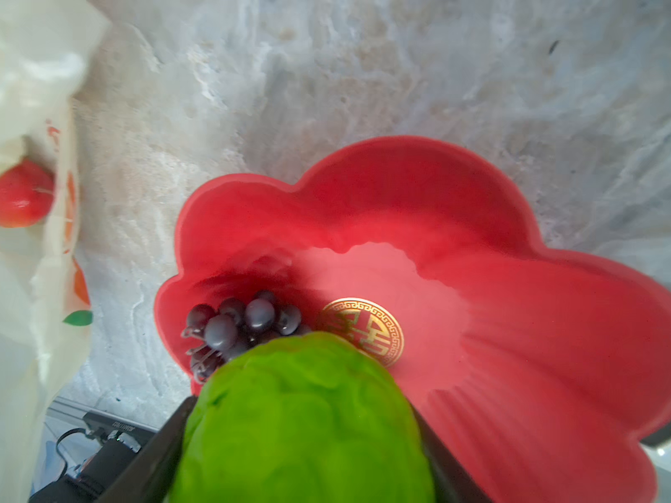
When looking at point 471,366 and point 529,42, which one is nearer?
point 529,42

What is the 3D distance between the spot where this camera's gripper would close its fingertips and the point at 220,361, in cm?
8.5

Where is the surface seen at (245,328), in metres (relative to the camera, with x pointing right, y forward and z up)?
(-0.054, 0.159, -0.042)

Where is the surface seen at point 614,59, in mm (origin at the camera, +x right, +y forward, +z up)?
(99, 120, 65)

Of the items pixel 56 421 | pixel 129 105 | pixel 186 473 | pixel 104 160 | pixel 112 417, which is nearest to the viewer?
pixel 186 473

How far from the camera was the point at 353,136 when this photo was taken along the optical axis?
14.7cm

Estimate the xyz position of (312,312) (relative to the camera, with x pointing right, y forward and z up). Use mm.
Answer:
(-18, 200, -41)

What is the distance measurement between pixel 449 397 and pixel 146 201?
251 millimetres

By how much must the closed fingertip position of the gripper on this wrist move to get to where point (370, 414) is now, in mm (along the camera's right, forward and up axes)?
(24, -24, 14)

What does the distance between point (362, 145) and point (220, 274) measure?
115mm

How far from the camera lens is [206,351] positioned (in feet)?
0.527

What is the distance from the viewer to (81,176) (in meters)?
0.199

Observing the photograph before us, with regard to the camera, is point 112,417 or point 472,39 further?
point 112,417

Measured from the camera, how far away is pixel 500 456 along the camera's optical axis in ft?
0.593

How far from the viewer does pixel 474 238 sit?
0.124 m

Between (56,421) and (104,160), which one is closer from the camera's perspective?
(104,160)

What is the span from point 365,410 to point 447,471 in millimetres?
20

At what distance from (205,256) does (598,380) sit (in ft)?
0.605

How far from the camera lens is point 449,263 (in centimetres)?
15.2

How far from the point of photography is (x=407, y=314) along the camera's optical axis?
0.184 meters

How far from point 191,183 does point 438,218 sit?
0.154 metres

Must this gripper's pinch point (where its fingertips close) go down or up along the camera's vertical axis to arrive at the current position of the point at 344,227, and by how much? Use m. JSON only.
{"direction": "up", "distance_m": 0.063}

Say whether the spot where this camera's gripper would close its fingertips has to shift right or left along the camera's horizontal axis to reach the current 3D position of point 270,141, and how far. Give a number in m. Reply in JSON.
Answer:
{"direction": "left", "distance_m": 0.022}

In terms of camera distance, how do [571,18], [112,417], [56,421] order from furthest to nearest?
[56,421] → [112,417] → [571,18]

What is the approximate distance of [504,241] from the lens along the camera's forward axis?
11.2 centimetres

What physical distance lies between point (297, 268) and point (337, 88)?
0.101 meters

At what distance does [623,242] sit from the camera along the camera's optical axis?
14.6 cm
